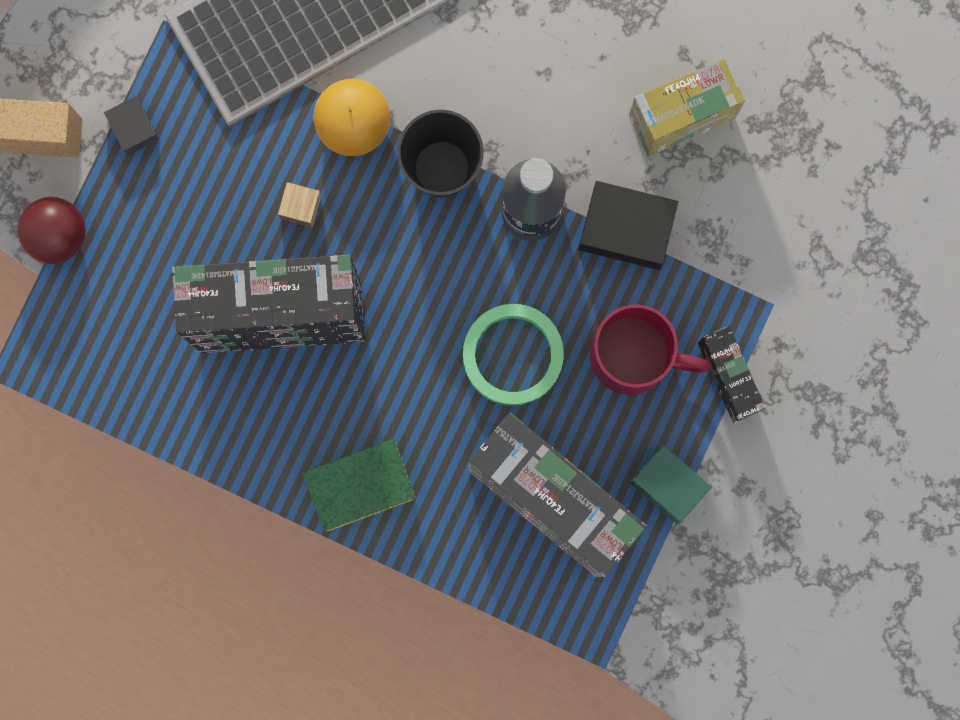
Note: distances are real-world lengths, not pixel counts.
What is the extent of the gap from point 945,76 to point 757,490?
46.0 centimetres

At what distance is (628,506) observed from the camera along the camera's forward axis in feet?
8.12

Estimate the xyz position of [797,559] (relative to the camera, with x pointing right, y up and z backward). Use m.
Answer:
(0.315, -0.198, -2.472)

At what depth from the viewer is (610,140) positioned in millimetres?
2509

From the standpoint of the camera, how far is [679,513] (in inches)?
95.27

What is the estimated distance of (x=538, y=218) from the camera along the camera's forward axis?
235.7cm

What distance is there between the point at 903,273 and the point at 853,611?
34.1cm

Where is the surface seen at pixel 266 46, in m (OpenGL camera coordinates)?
(-0.214, 0.314, -2.499)

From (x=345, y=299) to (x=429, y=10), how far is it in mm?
379

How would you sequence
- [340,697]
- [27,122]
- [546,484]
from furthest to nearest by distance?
[340,697]
[27,122]
[546,484]

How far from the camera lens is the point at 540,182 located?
2.27 meters

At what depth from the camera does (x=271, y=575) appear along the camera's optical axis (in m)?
3.10

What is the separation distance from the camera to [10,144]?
8.052 ft

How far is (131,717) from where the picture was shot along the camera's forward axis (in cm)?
308.8

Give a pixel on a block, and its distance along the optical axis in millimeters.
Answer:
(131,125), 2481 millimeters

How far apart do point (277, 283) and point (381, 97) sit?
10.78 inches

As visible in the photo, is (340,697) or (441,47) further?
(340,697)
